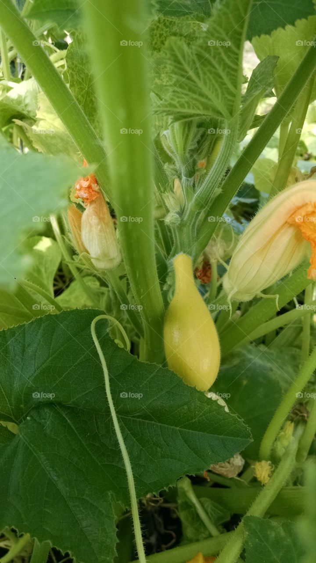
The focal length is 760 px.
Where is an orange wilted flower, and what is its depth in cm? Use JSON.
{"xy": [87, 187], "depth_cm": 77.2}
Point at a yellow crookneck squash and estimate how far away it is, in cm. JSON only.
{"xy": [190, 331], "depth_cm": 75.4}
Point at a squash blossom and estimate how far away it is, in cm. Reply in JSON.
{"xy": [100, 235], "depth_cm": 76.9}
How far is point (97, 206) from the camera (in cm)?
77.5
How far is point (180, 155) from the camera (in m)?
0.789
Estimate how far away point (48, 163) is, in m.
0.583
